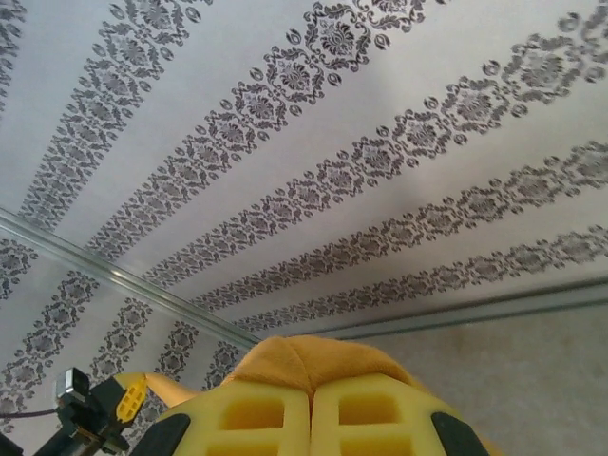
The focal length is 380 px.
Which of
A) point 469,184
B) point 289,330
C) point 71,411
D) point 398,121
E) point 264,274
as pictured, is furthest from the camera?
point 289,330

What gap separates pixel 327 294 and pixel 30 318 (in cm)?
59.6

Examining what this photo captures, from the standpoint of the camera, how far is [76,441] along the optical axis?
46.3cm

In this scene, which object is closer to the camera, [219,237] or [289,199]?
[289,199]

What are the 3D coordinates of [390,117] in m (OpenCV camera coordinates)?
(0.091, -0.120, 0.390)

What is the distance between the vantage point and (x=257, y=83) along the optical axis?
15.46 inches

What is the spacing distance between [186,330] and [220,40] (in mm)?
767

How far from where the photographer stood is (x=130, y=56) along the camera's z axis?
0.401 meters

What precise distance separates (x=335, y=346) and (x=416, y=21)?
12.37 inches

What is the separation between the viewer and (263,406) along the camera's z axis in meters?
0.069

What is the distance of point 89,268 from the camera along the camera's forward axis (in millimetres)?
826

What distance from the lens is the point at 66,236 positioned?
781mm

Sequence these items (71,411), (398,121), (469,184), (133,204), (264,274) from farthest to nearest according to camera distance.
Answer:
(264,274), (133,204), (71,411), (469,184), (398,121)

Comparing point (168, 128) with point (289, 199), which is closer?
point (168, 128)

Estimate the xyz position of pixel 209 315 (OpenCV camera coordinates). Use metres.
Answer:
(-0.248, 0.220, 0.978)

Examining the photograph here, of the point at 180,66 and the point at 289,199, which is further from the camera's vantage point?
the point at 289,199

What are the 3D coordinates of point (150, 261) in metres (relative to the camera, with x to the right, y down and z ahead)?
(-0.332, 0.064, 0.804)

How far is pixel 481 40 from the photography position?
1.015 ft

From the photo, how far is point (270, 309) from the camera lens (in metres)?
0.872

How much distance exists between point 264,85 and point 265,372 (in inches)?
14.57

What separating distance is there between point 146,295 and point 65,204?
11.90 inches

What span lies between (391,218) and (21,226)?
741 mm

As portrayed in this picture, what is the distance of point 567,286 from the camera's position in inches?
20.92
